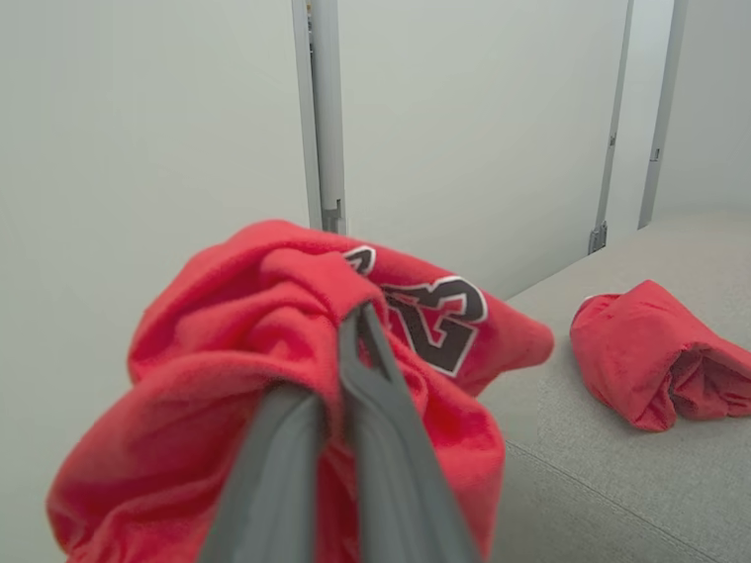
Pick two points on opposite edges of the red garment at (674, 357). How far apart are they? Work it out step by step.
Real size ≈ 11.3 cm
Opposite edges: (629, 421), (700, 322)
Size in the image = √((700 - 629)² + (421 - 322)²) = 122 px
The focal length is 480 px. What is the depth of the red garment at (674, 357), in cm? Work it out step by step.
Distance = focal length × real size / size in the image = 480 × 11.3 / 122 = 44.5 cm
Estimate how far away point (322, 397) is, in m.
0.076
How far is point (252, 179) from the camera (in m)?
0.679
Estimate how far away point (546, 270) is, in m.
1.378
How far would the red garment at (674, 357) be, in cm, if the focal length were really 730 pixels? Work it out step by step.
Distance = focal length × real size / size in the image = 730 × 11.3 / 122 = 67.6 cm
